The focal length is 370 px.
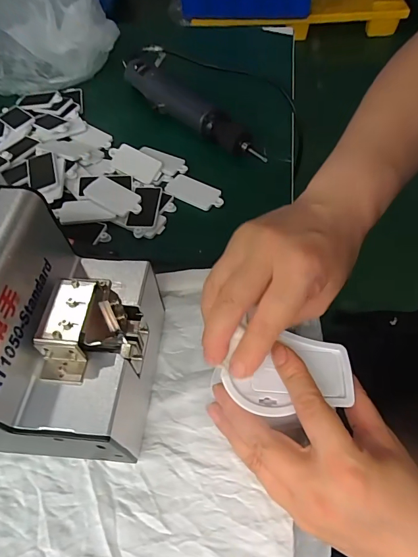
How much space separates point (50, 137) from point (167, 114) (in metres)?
0.151

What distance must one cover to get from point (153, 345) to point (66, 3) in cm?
46.4

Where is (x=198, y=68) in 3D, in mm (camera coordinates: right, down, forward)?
(-15, -303, 543)

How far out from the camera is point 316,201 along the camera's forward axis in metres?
0.255

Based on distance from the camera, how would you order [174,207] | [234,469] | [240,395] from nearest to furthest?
[240,395]
[234,469]
[174,207]

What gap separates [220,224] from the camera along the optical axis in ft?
1.305

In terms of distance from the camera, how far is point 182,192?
42.7 cm

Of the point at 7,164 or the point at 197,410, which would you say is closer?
the point at 197,410

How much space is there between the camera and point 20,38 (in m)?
0.519

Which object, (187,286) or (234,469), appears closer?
(234,469)

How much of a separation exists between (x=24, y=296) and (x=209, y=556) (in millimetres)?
200

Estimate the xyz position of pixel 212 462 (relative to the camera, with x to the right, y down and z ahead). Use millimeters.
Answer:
(3, 133, 269)

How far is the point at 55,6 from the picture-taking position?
0.487 meters

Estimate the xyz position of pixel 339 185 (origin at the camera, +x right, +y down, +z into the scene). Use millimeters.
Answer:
(91, -64, 258)

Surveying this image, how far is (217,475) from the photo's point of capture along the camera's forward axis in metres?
0.263

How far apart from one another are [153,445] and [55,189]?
0.951 ft

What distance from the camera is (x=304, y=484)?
0.212 metres

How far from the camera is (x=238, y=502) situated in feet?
0.830

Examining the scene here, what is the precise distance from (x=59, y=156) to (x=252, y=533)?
41.9 cm

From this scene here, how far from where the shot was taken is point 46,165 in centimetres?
42.9

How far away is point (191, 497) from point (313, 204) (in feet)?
0.716

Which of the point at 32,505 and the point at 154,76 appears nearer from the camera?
the point at 32,505

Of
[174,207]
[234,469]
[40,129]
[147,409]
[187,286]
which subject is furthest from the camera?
[40,129]
